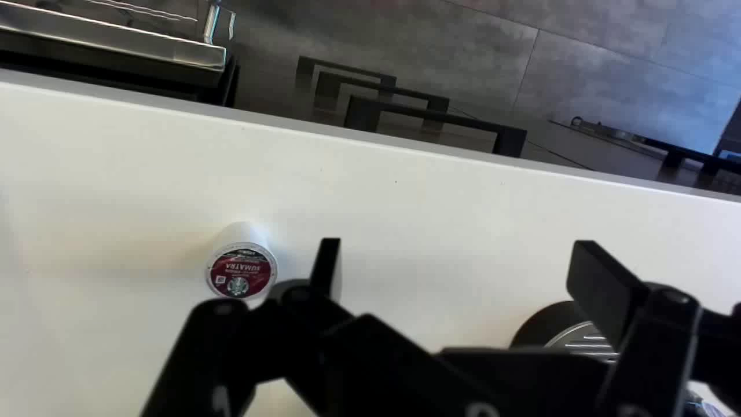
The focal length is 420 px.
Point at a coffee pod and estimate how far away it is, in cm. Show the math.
Position in the image: (242, 269)
Endpoints: (214, 251), (276, 274)
Apparent size = sqrt((276 - 214)^2 + (274 - 251)^2) = 66 px
Actual size ≈ 4.8 cm
Distance = focal length * actual size / apparent size = 420 * 4.8 / 66 = 30.5 cm
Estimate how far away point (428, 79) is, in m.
1.180
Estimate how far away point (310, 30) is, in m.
1.081
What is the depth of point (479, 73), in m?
1.200
